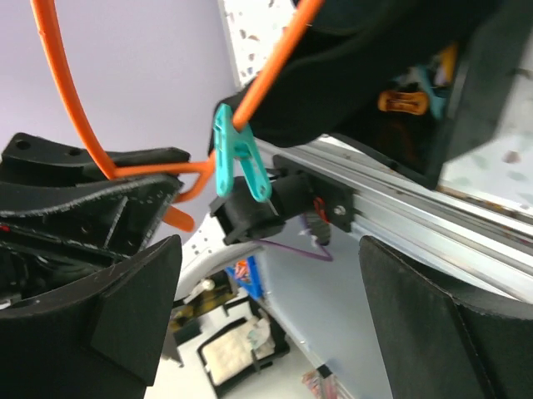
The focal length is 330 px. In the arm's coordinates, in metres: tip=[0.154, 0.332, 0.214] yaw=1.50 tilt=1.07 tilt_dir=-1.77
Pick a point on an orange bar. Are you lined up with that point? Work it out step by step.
Orange bar: at (275, 61)
Going straight down, the gripper lands at: (530, 131)
Gap right in the picture ~ -0.041 m
Gap up in the picture ~ 0.064 m
Picture right, in the arm's axes = (cos(yaw), sin(yaw)) = (cos(1.50), sin(1.50)) = (0.071, 0.997)
Picture up, in the arm's axes = (-sin(yaw), cos(yaw)) = (-0.997, 0.071)
Move = gap right * picture right + gap up * picture up = -0.041 * (0.071, 0.997) + 0.064 * (-0.997, 0.071) = (-0.067, -0.036) m
New position = tip + move = (0.154, 0.332) + (-0.067, -0.036) = (0.087, 0.296) m
Distance to move = sqrt((-0.067)**2 + (-0.036)**2) = 0.076 m
Lined up (within 0.02 m)? 0.076 >= 0.02, so no
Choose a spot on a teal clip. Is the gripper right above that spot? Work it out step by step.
Teal clip: at (236, 155)
Going straight down, the gripper lands at: (530, 131)
Gap right in the picture ~ -0.049 m
Gap up in the picture ~ 0.017 m, ignoring height (the point only appears below the landing spot because of the viewpoint)
Picture right, in the arm's axes = (cos(yaw), sin(yaw)) = (cos(1.50), sin(1.50)) = (0.071, 0.997)
Picture up, in the arm's axes = (-sin(yaw), cos(yaw)) = (-0.997, 0.071)
Move = gap right * picture right + gap up * picture up = -0.049 * (0.071, 0.997) + 0.017 * (-0.997, 0.071) = (-0.020, -0.048) m
New position = tip + move = (0.154, 0.332) + (-0.020, -0.048) = (0.134, 0.284) m
Distance to move = sqrt((-0.020)**2 + (-0.048)**2) = 0.052 m
Lined up (within 0.02 m)? 0.052 >= 0.02, so no
